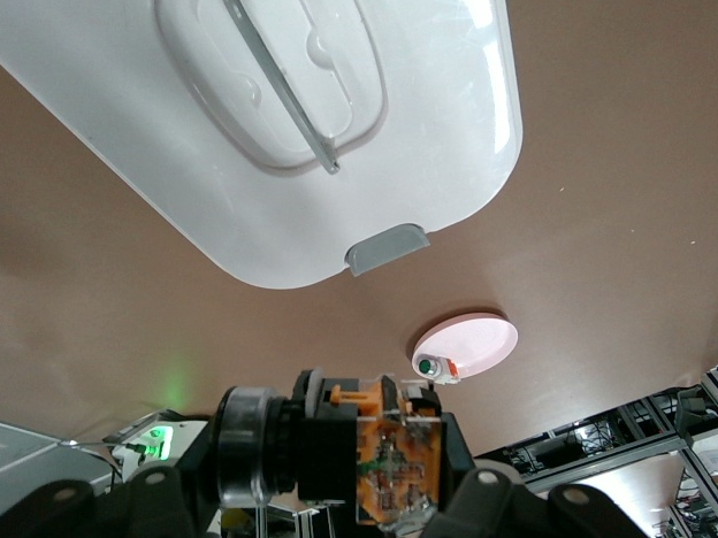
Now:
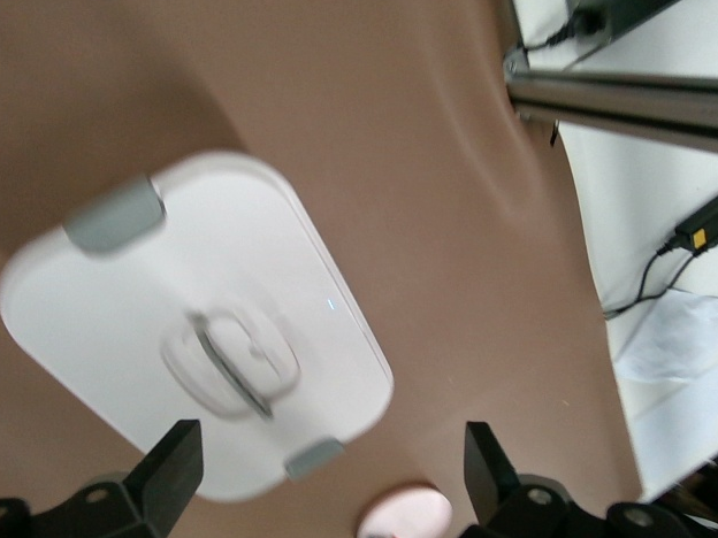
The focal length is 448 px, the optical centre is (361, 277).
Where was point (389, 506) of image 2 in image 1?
[452, 328]
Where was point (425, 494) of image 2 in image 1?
[493, 322]
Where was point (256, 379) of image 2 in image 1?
[314, 106]
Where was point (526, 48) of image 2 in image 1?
out of view
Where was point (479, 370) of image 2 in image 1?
[603, 183]
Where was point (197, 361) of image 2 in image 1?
[222, 54]
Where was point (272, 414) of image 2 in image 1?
[336, 169]
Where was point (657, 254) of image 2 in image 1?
out of view
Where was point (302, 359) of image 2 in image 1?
[391, 80]
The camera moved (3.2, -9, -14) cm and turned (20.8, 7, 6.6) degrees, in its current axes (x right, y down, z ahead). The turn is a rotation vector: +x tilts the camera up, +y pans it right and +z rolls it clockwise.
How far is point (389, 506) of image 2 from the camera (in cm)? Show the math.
Same point in image 1: (452, 328)
Lens distortion: small
Corrected for the turn = (452, 328) rotated by (-20.8, -7, -6.6) degrees = (418, 496)
Disparity in x = 418 - 389 = 29 px
Pixels from centre = 418 - 361 = 57 px
Depth = (focal length * move right - pixels from centre * move ahead) / disparity = (448 * 3.2 - 57 * (-14)) / 29 = (1433.6 - (-798)) / 29 = 2231.6 / 29 = 77.0 cm
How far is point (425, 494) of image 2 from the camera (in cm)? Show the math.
Same point in image 1: (493, 322)
Lens distortion: small
Corrected for the turn = (493, 322) rotated by (-20.8, -7, -6.6) degrees = (460, 482)
Disparity in x = 460 - 425 = 35 px
Pixels from centre = 460 - 361 = 99 px
Depth = (focal length * move right - pixels from centre * move ahead) / disparity = (448 * 3.2 - 99 * (-14)) / 35 = (1433.6 - (-1386)) / 35 = 2819.6 / 35 = 80.6 cm
